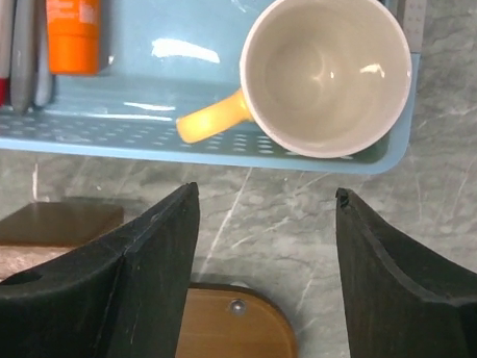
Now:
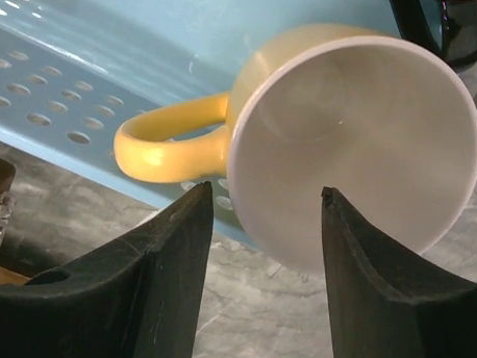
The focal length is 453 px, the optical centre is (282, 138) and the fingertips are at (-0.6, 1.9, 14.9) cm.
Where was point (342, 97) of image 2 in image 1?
[315, 60]
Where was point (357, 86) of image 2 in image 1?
[321, 46]
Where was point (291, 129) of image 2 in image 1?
[297, 101]
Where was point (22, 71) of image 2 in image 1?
[106, 128]
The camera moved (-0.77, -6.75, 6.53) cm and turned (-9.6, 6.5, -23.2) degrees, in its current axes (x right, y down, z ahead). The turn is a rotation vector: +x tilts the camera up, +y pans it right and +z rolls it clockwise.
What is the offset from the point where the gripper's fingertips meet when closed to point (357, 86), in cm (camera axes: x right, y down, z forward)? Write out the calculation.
Same point in image 1: (321, 46)
Lens distortion: small
Corrected for the turn = (321, 46) rotated by (9.6, -6.5, 23.2) degrees = (321, -20)
Shift in y = -20 - 86 = -106 px
Pixels from centre = -20 - 138 = -158 px
Depth = (focal length * move down - pixels from centre * move ahead) / shift = (453 * (-6.75) - (-158) * 6.53) / (-106) = (-3057.75 - (-1031.74)) / (-106) = -2026.01 / (-106) = 19.1 cm
Right of the camera = (x - centre x) * depth / focal length = (357 - 282) * 19.1 / 453 = 3.2 cm
Down from the camera = (y - centre y) * depth / focal length = (86 - 138) * 19.1 / 453 = -2.2 cm
Offset = (right, down, depth) - fingertips = (3.2, -2.2, 19.1) - (-0.6, 1.9, 14.9) = (3.8, -4.1, 4.2) cm
Is that point where the fingertips would close? no
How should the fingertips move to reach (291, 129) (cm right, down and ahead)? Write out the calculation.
Same point in image 1: (297, 101)
Lens distortion: small
Corrected for the turn = (297, 101) rotated by (9.6, -6.5, 23.2) degrees = (276, 24)
Shift in y = 24 - 129 = -105 px
Pixels from centre = 24 - 138 = -114 px
Depth = (focal length * move down - pixels from centre * move ahead) / shift = (453 * (-6.75) - (-114) * 6.53) / (-105) = (-3057.75 - (-744.42)) / (-105) = -2313.33 / (-105) = 22.0 cm
Right of the camera = (x - centre x) * depth / focal length = (291 - 282) * 22.0 / 453 = 0.4 cm
Down from the camera = (y - centre y) * depth / focal length = (129 - 138) * 22.0 / 453 = -0.4 cm
Offset = (right, down, depth) - fingertips = (0.4, -0.4, 22.0) - (-0.6, 1.9, 14.9) = (1.0, -2.3, 7.1) cm
Is that point where the fingertips would close? no
